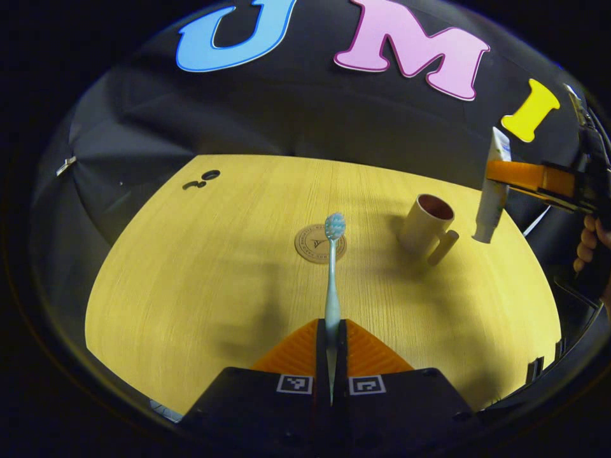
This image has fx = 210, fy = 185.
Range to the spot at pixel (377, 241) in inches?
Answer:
~14.2 in
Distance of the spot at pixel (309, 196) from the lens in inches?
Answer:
~17.8 in
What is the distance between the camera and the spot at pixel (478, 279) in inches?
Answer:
~11.7 in
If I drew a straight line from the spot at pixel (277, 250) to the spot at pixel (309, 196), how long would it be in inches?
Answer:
~7.1 in
